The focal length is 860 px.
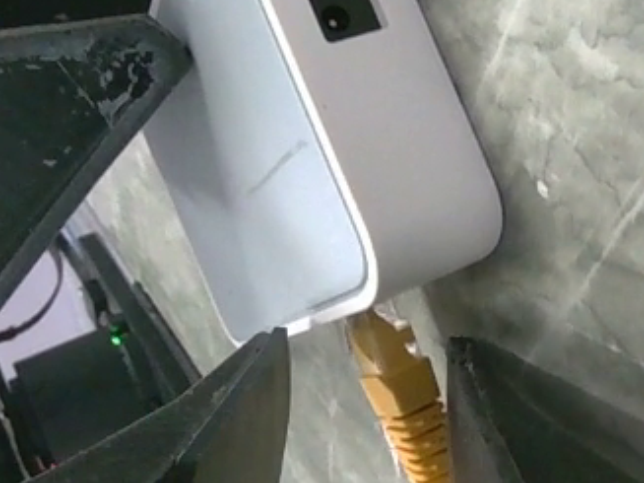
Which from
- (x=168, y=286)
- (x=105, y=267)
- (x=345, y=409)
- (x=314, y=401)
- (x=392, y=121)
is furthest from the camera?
(x=105, y=267)

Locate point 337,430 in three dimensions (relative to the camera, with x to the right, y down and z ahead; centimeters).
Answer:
(0.5, 5.2, 23.6)

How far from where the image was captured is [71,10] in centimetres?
19.7

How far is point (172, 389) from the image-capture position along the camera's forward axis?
1.345ft

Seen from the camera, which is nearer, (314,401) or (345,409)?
(345,409)

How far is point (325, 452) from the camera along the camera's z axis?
0.833 feet

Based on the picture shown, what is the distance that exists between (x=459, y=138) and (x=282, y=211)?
0.033m

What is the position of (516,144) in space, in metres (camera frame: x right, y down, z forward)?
(0.027, -0.013, 0.116)

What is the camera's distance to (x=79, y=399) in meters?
0.428

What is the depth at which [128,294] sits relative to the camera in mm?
466

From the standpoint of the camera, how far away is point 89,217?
51.6cm

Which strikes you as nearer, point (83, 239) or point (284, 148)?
point (284, 148)

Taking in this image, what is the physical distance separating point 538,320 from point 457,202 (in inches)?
0.93

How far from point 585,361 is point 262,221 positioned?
0.196 feet

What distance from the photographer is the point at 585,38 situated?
9.6 cm

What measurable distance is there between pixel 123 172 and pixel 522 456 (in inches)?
12.54

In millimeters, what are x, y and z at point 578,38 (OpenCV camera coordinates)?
(30, -24, 98)

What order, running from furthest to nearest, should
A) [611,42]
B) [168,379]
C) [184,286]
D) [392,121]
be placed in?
[168,379], [184,286], [392,121], [611,42]

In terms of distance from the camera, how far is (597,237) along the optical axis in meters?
0.107

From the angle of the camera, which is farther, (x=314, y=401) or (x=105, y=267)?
(x=105, y=267)

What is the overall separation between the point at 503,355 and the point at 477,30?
0.053 m

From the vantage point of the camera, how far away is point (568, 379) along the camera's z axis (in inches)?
4.89
